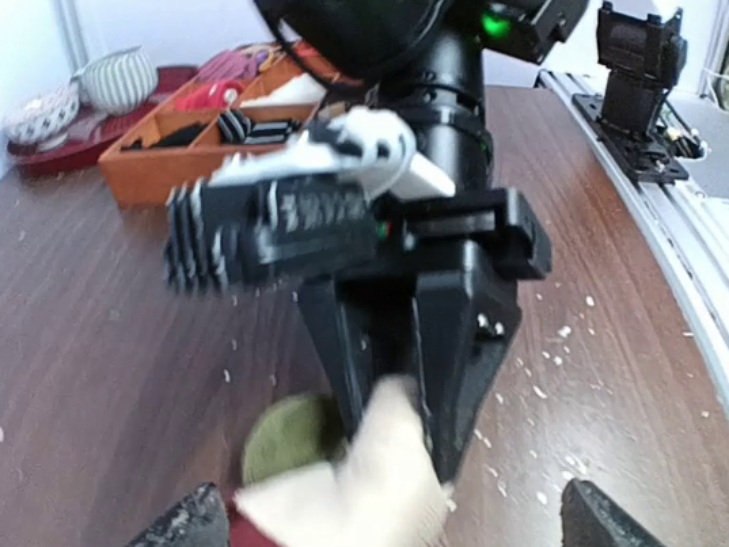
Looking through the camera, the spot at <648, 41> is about 12 in away.
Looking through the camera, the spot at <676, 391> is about 8 in away.
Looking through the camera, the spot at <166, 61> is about 25 in away.
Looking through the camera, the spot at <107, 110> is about 21 in away.
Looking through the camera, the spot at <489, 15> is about 7 in away.
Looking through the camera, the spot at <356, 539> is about 5 in away.
